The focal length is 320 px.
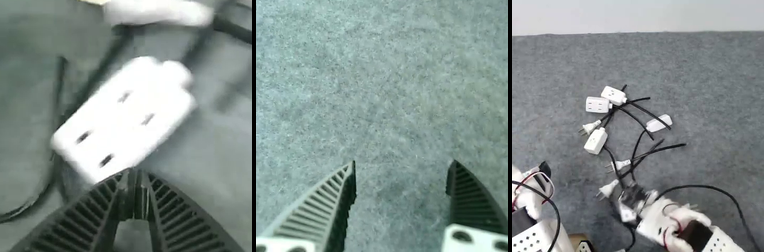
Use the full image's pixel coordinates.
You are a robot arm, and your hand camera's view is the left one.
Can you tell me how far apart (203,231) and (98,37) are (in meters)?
0.100

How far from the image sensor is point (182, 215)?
0.096 meters

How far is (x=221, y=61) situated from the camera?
0.496 feet

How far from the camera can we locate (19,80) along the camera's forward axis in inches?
5.88

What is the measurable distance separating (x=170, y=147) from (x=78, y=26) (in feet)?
0.232

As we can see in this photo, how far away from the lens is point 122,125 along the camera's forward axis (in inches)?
5.66

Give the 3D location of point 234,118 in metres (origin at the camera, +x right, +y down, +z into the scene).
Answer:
(0.050, -0.003, 0.148)

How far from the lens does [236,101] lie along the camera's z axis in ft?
0.489

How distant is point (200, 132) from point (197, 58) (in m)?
0.036

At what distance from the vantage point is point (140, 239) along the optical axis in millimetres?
144

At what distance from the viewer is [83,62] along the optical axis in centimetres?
15.1

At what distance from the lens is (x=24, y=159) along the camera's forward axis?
146mm

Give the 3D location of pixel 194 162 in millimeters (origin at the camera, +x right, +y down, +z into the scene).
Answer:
(31, 17, 146)
